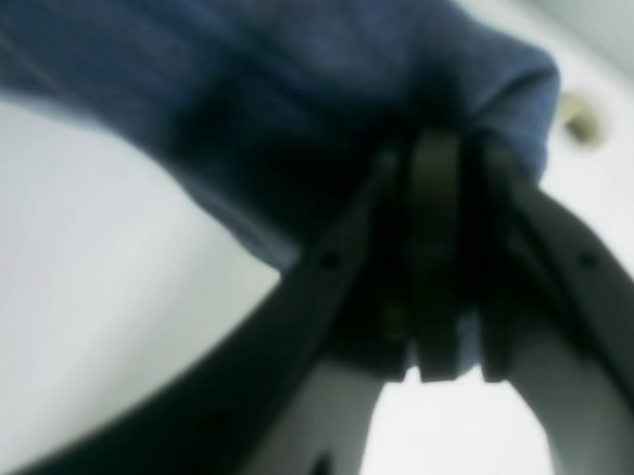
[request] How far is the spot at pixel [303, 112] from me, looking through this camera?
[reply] 13.4 cm.
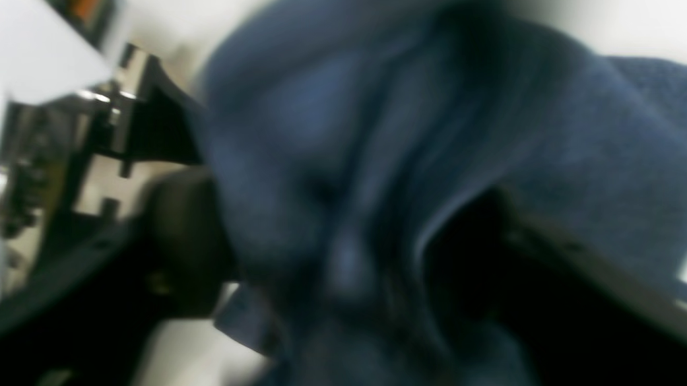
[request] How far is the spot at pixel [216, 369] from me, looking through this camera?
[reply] 21.0 cm.
